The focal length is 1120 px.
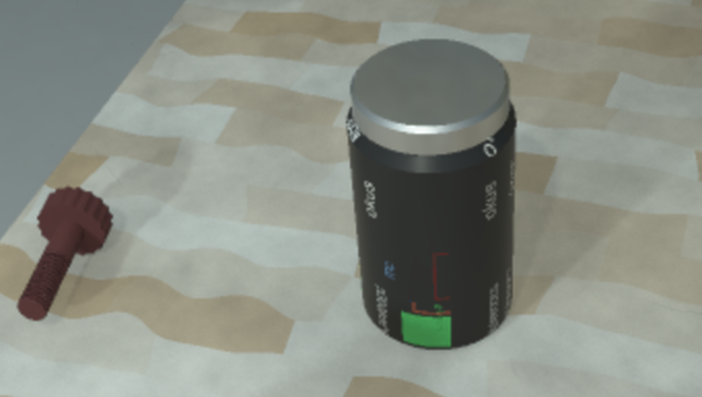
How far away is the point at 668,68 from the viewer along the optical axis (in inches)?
26.97

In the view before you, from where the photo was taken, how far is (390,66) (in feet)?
1.570

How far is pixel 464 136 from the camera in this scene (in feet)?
1.478

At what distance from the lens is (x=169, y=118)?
684 millimetres

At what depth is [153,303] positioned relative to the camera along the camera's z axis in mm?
569

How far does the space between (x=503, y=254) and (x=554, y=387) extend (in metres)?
0.064

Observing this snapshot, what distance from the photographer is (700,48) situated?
698 mm

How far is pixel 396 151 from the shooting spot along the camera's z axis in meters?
0.459

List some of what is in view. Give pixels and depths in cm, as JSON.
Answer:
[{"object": "bolt", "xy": [68, 235], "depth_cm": 57.3}, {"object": "jar", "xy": [433, 192], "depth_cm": 46.3}]

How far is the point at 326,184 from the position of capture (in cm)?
62.8

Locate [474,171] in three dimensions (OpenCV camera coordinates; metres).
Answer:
(0.049, -0.011, 0.461)

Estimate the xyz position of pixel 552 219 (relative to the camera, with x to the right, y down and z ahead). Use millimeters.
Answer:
(103, 10, 597)
